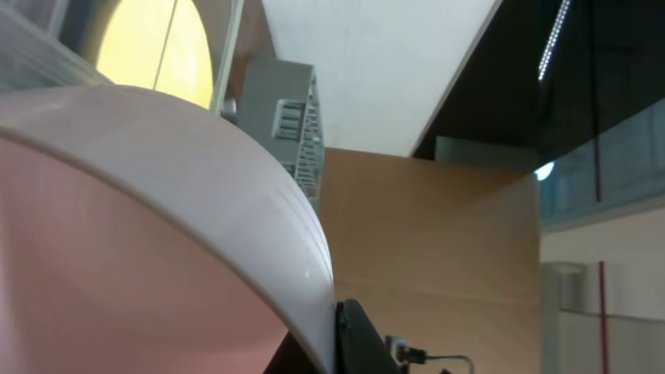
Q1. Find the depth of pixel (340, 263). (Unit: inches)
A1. 46.1

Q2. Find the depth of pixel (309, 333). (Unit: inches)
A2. 2.6

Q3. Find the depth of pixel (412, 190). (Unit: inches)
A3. 47.9

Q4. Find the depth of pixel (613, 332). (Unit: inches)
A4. 87.8

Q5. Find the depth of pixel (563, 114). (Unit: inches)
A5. 41.9

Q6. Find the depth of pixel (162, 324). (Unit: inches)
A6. 5.7

